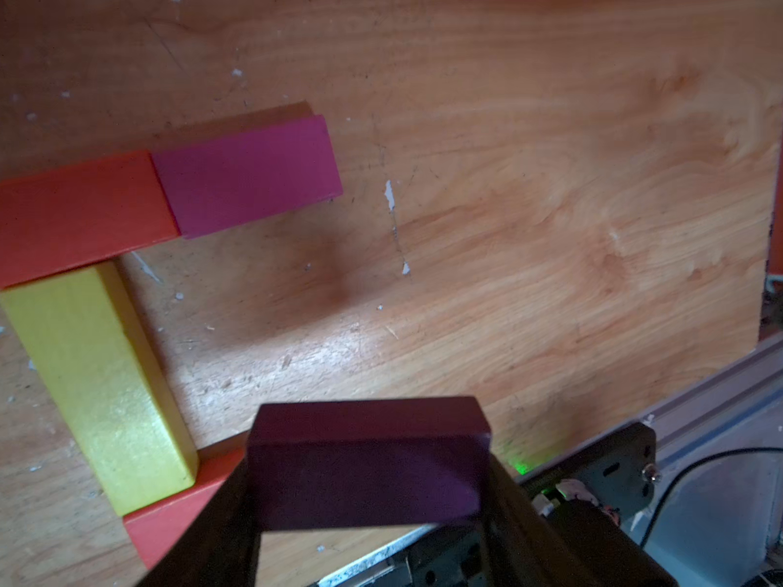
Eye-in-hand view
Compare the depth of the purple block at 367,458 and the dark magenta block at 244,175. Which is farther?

The farther one is the dark magenta block.

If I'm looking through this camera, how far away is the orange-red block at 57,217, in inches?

It's roughly 4.1 inches from the lens.

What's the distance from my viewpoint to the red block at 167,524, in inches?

Estimated at 5.2 inches.

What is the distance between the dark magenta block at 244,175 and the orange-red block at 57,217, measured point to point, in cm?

Straight line: 5.9 centimeters.

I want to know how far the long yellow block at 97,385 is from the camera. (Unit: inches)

4.6 inches, roughly.

